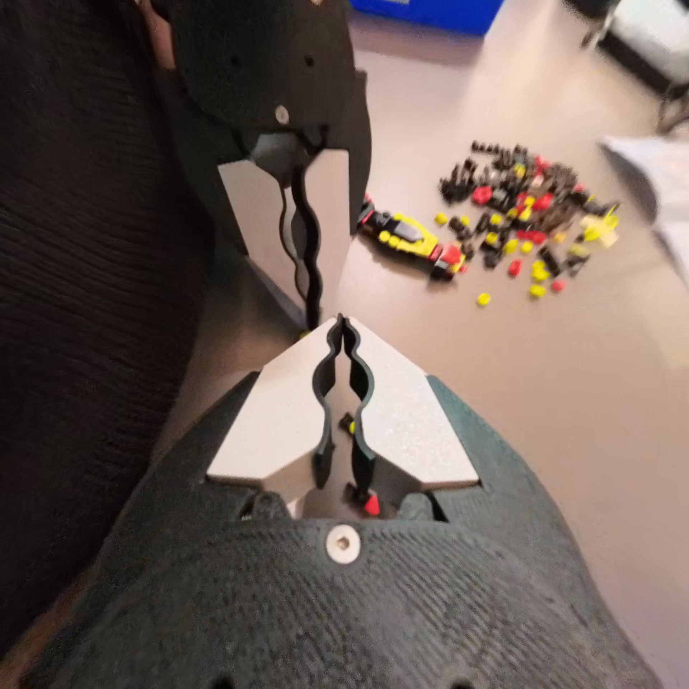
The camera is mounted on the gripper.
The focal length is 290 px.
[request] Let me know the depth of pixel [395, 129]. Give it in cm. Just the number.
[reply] 29.0
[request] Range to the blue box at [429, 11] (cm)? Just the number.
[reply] 35.9
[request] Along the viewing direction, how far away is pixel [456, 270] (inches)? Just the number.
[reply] 8.5
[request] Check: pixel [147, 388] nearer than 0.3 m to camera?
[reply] yes
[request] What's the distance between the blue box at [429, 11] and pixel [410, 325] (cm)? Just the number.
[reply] 43.1
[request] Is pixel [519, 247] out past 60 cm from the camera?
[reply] no
